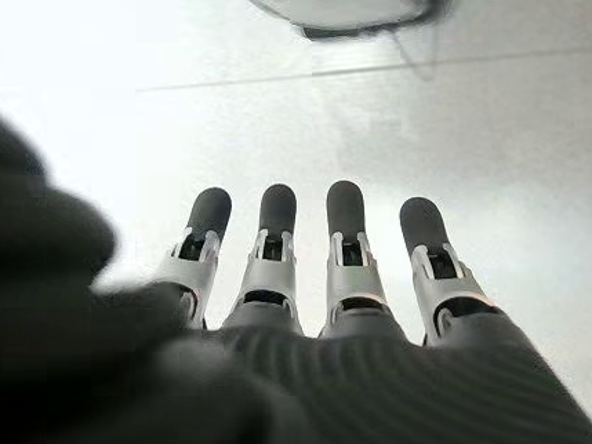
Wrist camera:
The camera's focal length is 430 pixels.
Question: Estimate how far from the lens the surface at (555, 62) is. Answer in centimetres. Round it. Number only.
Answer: 32

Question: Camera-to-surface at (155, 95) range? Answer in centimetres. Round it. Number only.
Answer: 38

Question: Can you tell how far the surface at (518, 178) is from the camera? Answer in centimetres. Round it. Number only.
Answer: 35

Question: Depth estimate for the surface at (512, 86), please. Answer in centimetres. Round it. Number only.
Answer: 33

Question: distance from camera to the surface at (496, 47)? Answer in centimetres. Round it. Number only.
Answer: 32

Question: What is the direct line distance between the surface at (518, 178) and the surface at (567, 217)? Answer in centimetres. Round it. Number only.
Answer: 5

